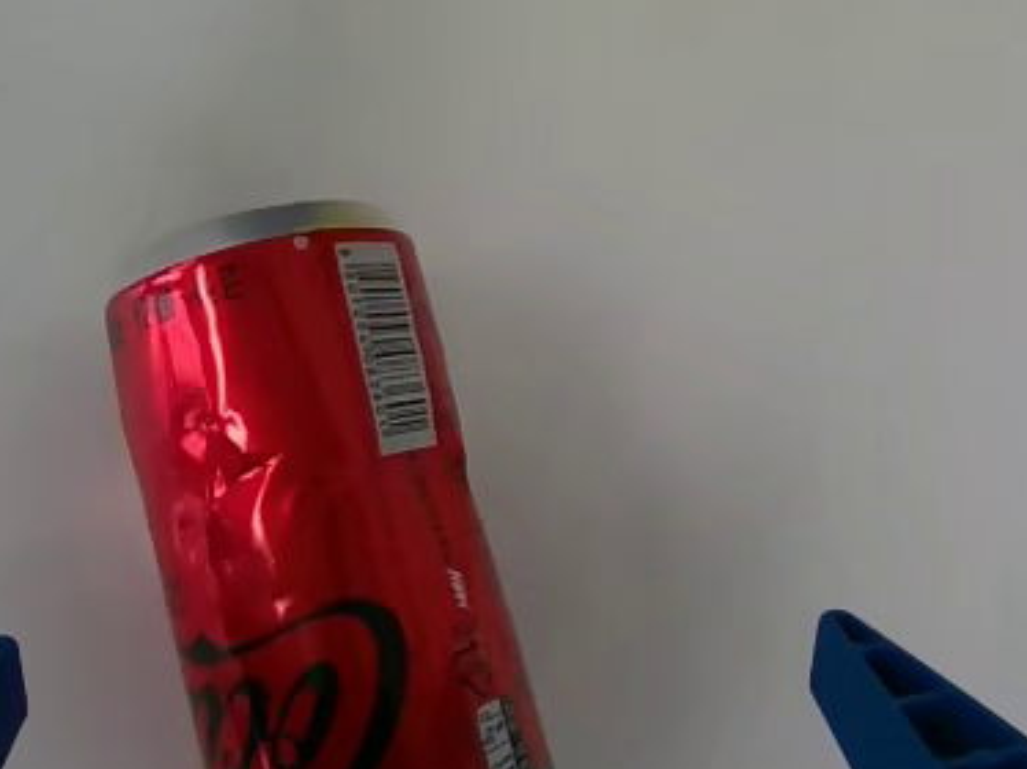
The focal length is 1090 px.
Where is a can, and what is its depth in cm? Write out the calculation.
Pixel: (333, 567)
Endpoints: (169, 615), (483, 537)
Apparent size = √((483 − 169)² + (615 − 537)²) = 324 px
Physical size ≈ 4.8 cm
Depth = focal length × physical size ÷ apparent size = 1090 × 4.8 ÷ 324 = 16.1 cm
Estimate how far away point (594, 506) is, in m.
0.212
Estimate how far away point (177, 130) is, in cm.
20.9
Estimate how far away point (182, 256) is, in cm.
15.7
